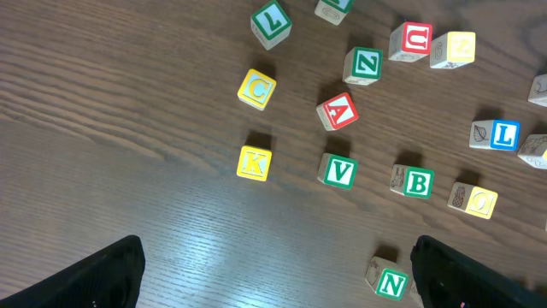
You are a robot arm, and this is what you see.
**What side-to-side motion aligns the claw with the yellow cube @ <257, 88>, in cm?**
Left 1.7 cm.

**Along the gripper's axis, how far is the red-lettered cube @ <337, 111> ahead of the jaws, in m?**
0.196 m.

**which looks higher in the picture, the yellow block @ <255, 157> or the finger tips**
The yellow block @ <255, 157>.

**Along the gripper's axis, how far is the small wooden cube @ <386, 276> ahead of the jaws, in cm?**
13.3 cm.

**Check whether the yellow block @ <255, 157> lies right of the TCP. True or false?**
False.

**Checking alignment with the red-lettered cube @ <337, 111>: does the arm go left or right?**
Right.

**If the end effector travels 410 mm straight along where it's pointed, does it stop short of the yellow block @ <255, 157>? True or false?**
False.

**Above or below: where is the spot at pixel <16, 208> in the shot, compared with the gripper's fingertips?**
Above.

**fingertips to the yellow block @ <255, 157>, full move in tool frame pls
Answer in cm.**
Left 2.0 cm; down 5.1 cm; forward 17.3 cm.

